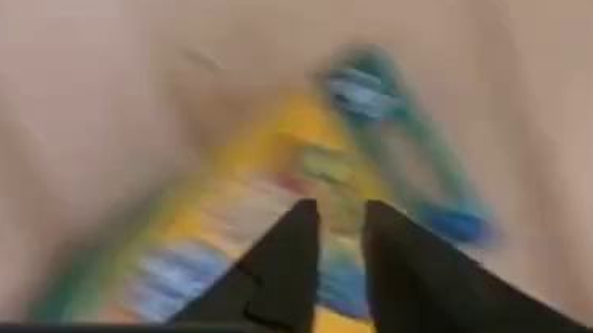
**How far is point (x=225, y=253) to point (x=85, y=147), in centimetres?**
4.9 cm

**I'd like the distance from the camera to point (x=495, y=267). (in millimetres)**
160 mm

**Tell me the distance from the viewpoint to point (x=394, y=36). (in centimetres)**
14.0 cm

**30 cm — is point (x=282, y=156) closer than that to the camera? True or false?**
true

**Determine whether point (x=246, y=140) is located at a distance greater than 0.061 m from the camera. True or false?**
true

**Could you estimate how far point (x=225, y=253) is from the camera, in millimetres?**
153 mm

